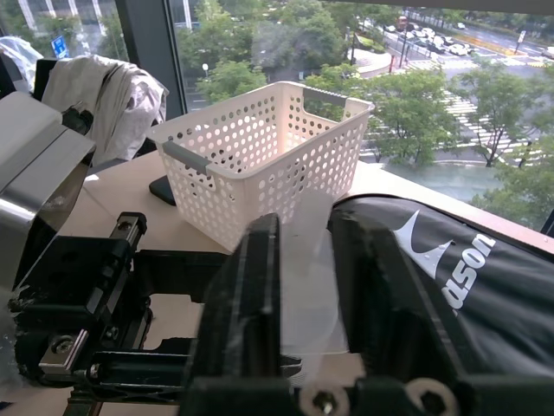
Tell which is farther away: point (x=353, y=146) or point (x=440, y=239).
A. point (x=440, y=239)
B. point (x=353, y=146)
B. point (x=353, y=146)
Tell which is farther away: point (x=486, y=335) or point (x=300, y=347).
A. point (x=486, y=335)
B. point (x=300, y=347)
A. point (x=486, y=335)
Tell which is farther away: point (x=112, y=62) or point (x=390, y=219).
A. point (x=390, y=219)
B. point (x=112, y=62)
B. point (x=112, y=62)
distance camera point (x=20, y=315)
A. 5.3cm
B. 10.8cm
B. 10.8cm
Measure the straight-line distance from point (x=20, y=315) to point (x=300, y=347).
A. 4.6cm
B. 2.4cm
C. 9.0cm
C. 9.0cm
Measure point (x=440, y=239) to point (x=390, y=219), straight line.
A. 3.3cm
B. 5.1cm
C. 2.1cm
B. 5.1cm
